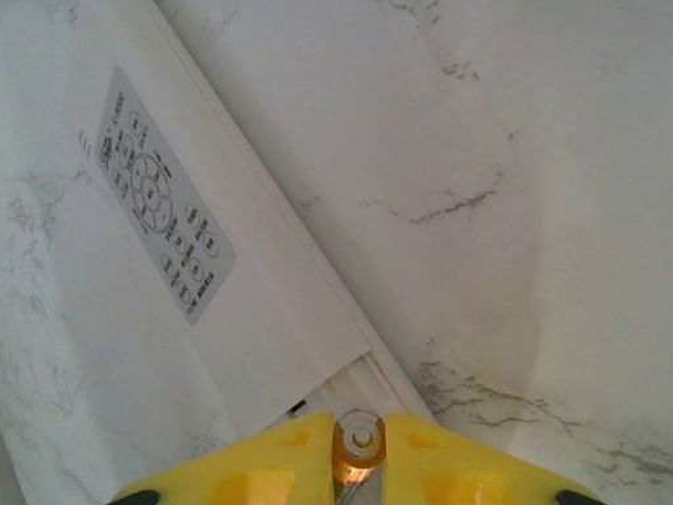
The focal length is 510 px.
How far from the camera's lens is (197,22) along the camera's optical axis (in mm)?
130

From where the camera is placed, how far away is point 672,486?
0.256 feet

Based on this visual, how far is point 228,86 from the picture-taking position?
12.8 centimetres

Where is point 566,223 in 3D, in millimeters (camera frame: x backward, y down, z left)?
(-79, -5, -36)

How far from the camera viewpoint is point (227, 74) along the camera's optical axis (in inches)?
5.01

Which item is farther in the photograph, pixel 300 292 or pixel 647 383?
pixel 300 292

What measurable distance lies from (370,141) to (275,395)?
5.9cm

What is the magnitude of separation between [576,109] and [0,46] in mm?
256

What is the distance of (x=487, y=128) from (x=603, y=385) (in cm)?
4.6

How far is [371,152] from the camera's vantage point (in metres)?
0.102

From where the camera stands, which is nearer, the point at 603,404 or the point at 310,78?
the point at 603,404

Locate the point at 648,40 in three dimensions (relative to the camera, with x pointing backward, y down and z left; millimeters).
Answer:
(-65, -28, -41)

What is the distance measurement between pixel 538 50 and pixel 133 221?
4.38 inches

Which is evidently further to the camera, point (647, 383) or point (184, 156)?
point (184, 156)

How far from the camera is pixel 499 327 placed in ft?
0.303

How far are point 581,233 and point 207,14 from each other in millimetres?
102

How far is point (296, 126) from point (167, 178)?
0.034 metres

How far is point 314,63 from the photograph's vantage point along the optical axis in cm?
10.6

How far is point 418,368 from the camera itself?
109 mm

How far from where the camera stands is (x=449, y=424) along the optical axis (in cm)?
10.7

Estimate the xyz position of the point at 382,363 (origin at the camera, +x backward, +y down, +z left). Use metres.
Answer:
(-0.103, 0.022, -0.009)
